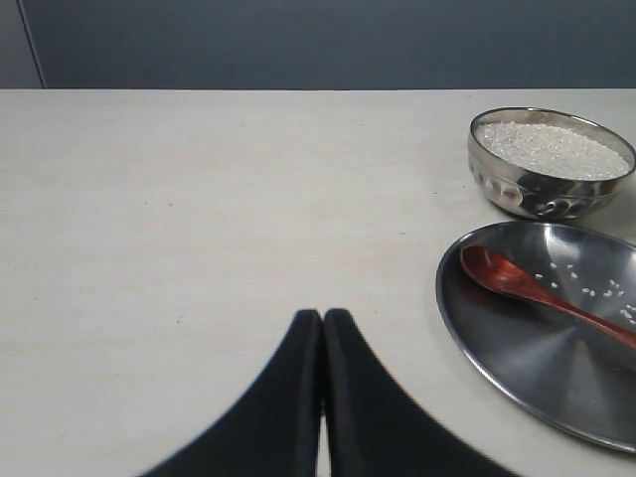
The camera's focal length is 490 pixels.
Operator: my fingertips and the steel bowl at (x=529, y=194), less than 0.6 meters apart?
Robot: Yes.
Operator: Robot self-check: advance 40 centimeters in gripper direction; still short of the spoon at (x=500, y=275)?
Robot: No.
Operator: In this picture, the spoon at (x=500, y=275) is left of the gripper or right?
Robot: right
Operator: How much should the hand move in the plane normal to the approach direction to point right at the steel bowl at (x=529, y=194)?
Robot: Right 0.171 meters, then down 0.052 meters.
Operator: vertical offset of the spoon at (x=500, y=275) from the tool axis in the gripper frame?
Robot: Down 0.100 meters.
